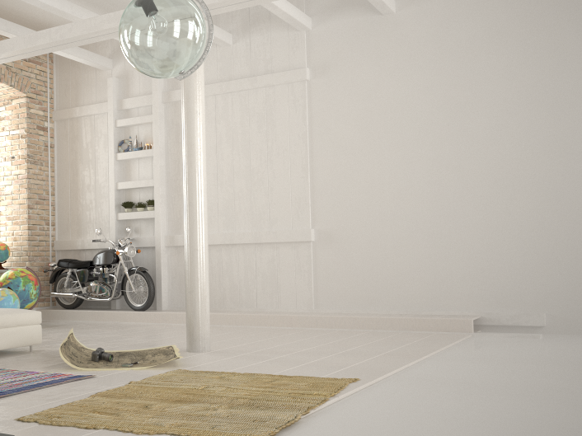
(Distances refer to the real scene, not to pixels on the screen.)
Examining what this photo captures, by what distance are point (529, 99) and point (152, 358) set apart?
18.4 feet

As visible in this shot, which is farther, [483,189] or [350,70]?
[350,70]

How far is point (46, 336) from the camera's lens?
8777 millimetres

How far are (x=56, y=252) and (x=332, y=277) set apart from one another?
4.88m

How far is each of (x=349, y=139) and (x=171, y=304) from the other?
3638mm

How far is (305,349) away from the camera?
740 cm

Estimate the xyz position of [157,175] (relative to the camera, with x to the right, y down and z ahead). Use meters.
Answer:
(-2.05, -0.65, 11.17)

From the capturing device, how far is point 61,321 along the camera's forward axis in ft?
36.9

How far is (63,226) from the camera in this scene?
39.6ft

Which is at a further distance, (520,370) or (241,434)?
(520,370)

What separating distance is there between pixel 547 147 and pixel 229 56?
14.8 feet

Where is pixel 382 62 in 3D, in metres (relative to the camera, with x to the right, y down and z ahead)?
(1.17, -2.05, 10.08)

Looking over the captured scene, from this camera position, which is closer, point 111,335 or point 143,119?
point 111,335

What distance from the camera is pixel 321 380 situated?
5.44 m

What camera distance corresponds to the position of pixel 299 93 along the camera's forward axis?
10.5 m

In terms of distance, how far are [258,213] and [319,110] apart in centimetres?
167

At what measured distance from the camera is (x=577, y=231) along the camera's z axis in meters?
9.10

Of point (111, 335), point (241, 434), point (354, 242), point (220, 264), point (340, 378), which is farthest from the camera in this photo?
point (220, 264)

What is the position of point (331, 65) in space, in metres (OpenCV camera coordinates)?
(0.54, -2.09, 10.34)

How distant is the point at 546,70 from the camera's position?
9.31 metres

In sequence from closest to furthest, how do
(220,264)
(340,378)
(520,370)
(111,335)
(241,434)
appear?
(241,434)
(340,378)
(520,370)
(111,335)
(220,264)

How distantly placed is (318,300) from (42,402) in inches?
240

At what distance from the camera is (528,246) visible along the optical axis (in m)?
9.29
